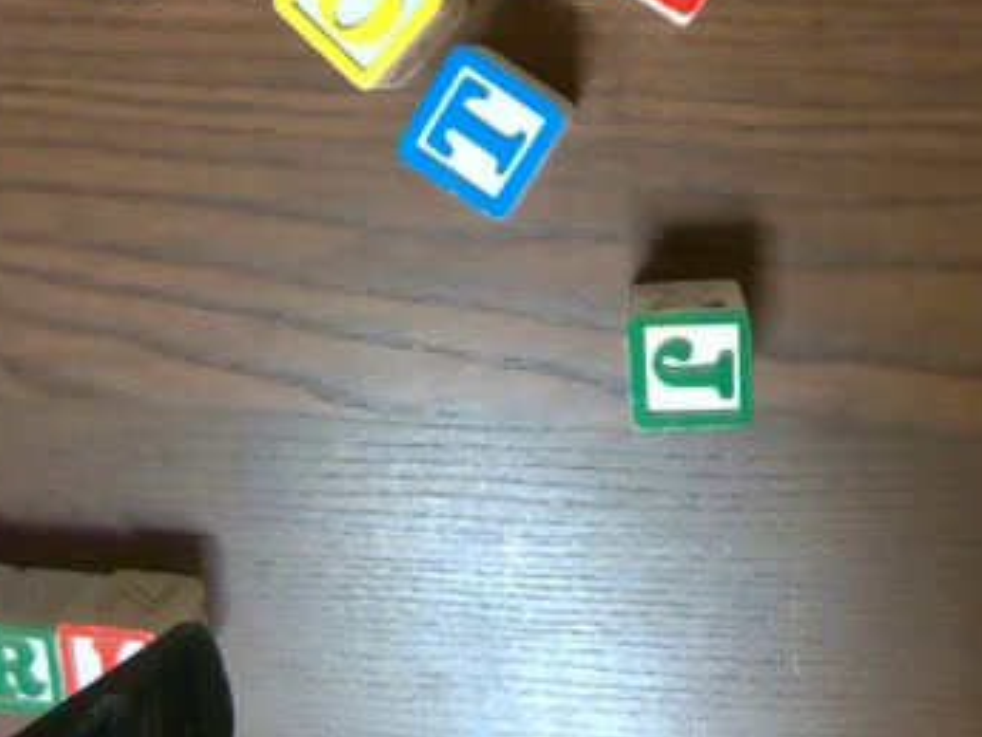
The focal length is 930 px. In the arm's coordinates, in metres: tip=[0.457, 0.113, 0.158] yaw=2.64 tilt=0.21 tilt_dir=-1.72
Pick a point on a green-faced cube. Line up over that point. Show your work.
Green-faced cube: at (687, 325)
Where the gripper would land: (628, 352)
Error right in the image ≈ 0.015 m
Error up in the image ≈ 0.007 m
Image right, in the arm's axes = (cos(yaw), sin(yaw)) = (cos(2.64), sin(2.64)) = (-0.877, 0.481)
Image up, in the arm's axes = (-sin(yaw), cos(yaw)) = (-0.481, -0.877)
Move = error right * image right + error up * image up = 0.015 * (-0.877, 0.481) + 0.007 * (-0.481, -0.877) = (-0.017, 0.001) m
Target = tip + move = (0.457, 0.113) + (-0.017, 0.001) = (0.440, 0.114) m
Distance to move = sqrt((-0.017)^2 + 0.001^2) = 0.017 m
Lined up before moving (within 0.02 m)? 0.017 < 0.02, so yes
